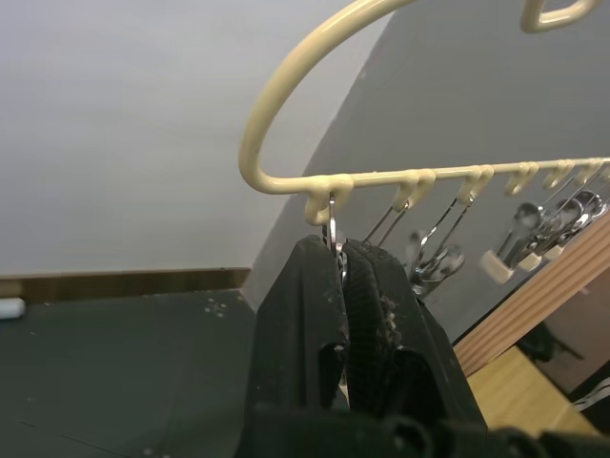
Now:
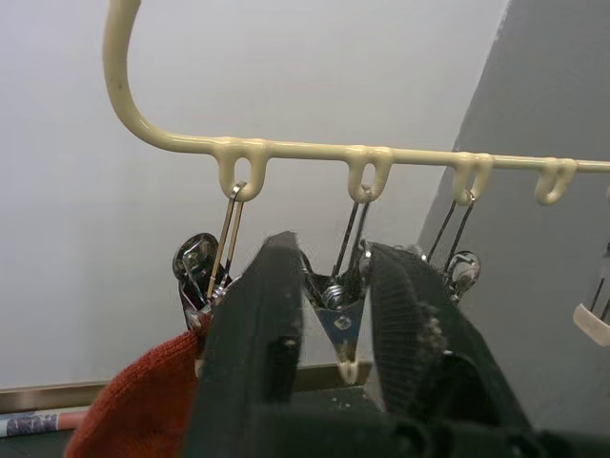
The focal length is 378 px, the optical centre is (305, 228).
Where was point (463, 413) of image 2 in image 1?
on the gripper
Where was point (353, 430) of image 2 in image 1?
on the gripper
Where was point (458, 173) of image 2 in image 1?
moved
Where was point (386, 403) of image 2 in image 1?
on the gripper
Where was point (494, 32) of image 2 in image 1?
out of view
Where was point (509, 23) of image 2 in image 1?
out of view
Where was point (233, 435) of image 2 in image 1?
on the gripper
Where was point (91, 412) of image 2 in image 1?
moved
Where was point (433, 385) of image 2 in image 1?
on the gripper
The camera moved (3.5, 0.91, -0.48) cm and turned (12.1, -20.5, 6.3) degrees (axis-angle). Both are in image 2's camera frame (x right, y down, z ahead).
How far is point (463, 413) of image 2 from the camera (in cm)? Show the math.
In image 1: it moves with the camera, so can't triangulate
Depth by eye ≈ 6.5 cm
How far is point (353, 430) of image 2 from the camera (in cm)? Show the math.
In image 1: it moves with the camera, so can't triangulate
Depth by eye ≈ 5.0 cm
